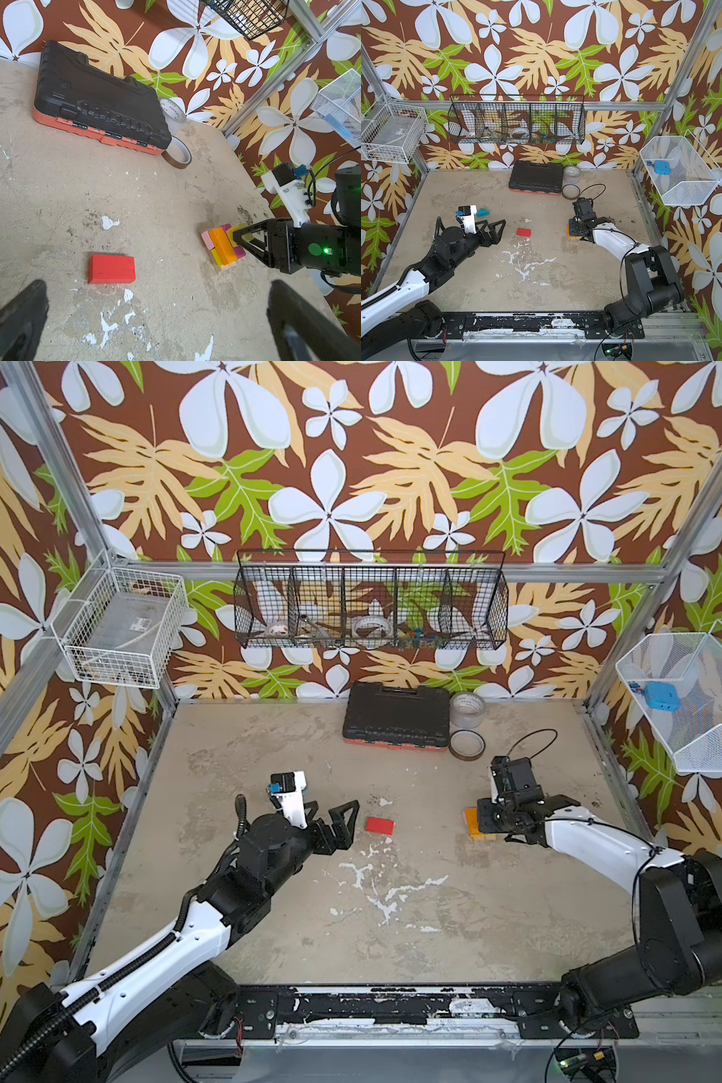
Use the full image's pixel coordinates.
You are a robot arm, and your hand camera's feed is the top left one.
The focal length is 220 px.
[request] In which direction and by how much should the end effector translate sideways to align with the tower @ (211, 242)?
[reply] Right by 4.0 inches
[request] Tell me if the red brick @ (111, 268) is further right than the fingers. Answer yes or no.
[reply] No
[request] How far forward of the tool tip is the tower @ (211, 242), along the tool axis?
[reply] Roughly 9.6 inches
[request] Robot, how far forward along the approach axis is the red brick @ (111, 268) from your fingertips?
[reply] Roughly 5.6 inches
